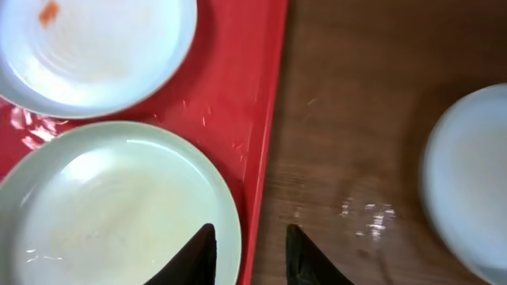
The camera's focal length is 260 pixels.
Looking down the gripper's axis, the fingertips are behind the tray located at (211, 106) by 14.7 centimeters.
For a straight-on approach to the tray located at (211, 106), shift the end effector 3.6 centimeters to the left and 0.5 centimeters up.
